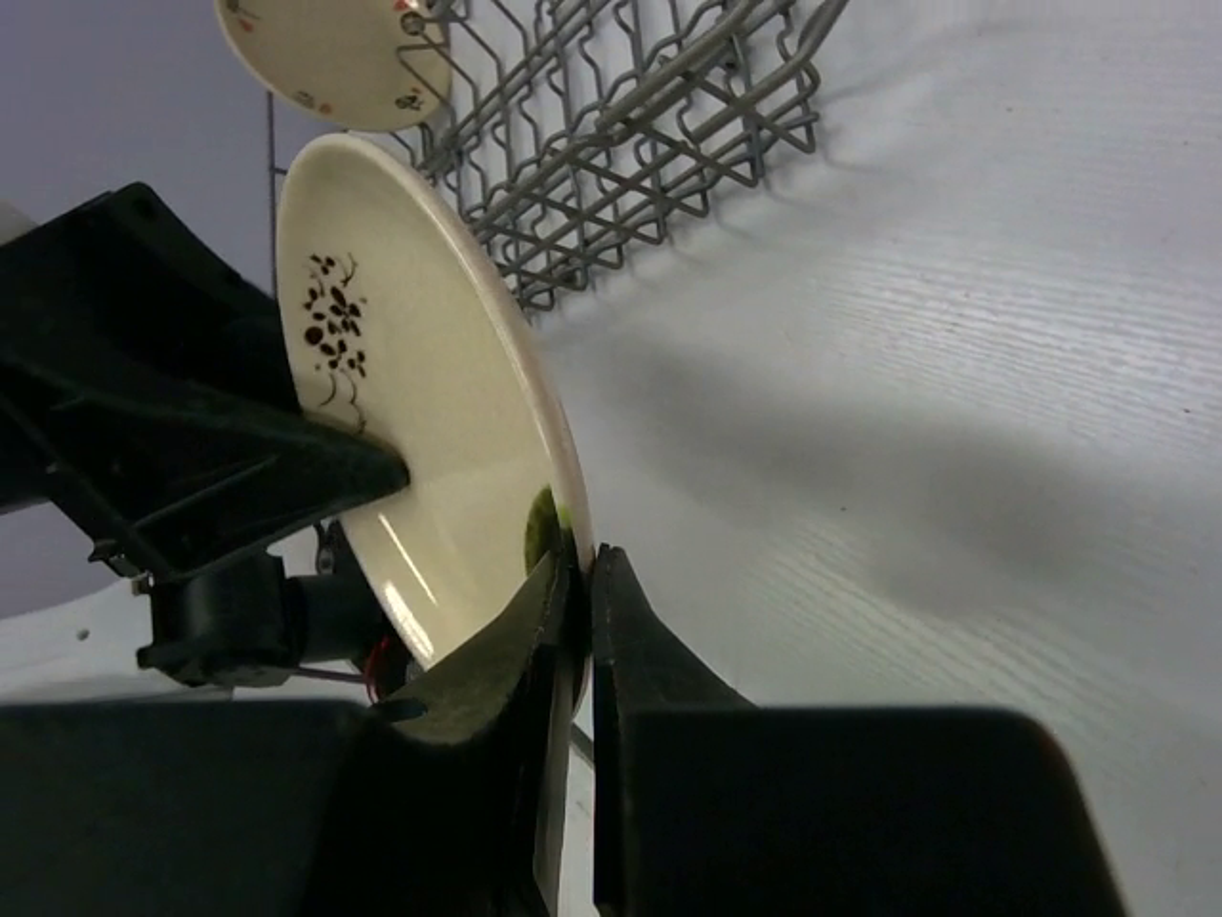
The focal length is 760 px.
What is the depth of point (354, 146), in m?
0.16
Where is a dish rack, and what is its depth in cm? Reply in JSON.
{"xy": [541, 176], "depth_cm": 28.7}
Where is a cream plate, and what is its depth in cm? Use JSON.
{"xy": [363, 65], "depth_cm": 51.2}
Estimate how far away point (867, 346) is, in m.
0.29
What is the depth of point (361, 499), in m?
0.23
